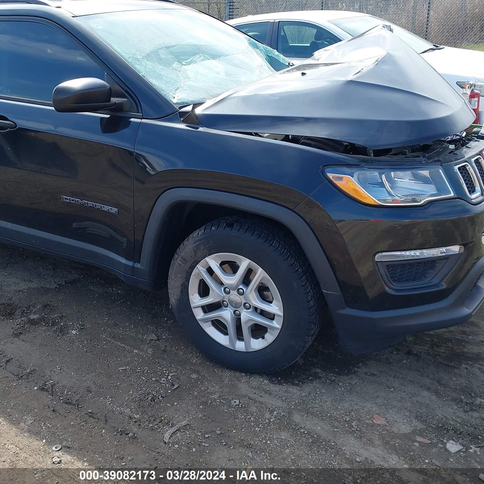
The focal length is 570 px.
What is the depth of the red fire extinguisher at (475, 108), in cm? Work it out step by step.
Edge pixels: (475, 89), (474, 123)
True span ≈ 23.4 cm
Apparent span = √((475 - 474)² + (123 - 89)²) = 34 px
Depth = focal length × true span / apparent span = 570 × 23.4 / 34 = 392.3 cm
